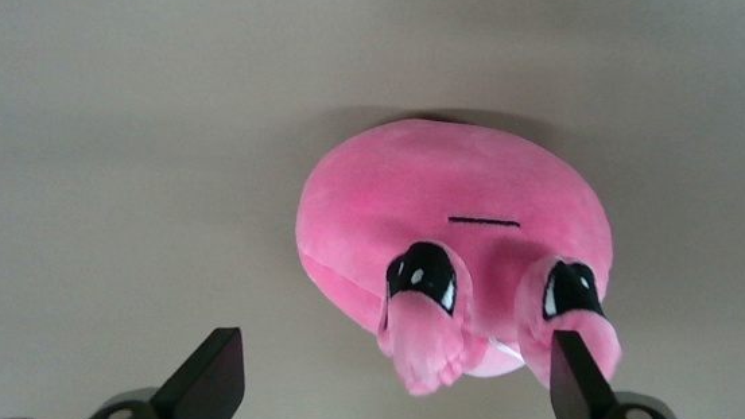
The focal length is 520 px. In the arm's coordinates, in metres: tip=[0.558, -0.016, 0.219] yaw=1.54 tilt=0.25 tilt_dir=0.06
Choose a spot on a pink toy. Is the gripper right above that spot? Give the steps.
Pink toy: at (454, 237)
Spot straight below the gripper: (400, 284)
Offset right in the picture ~ 0.023 m
Offset up in the picture ~ 0.001 m
Picture right, in the arm's axes = (cos(yaw), sin(yaw)) = (cos(1.54), sin(1.54)) = (0.031, 1.000)
Picture up, in the arm's axes = (-sin(yaw), cos(yaw)) = (-1.000, 0.031)
Move = offset right * picture right + offset up * picture up = 0.023 * (0.031, 1.000) + 0.001 * (-1.000, 0.031) = (0.000, 0.023) m
Goal = tip + move = (0.558, -0.016) + (0.000, 0.023) = (0.558, 0.007) m
Distance to move = sqrt(0.000**2 + 0.023**2) = 0.023 m
Lined up (within 0.02 m)? 0.023 >= 0.02, so no
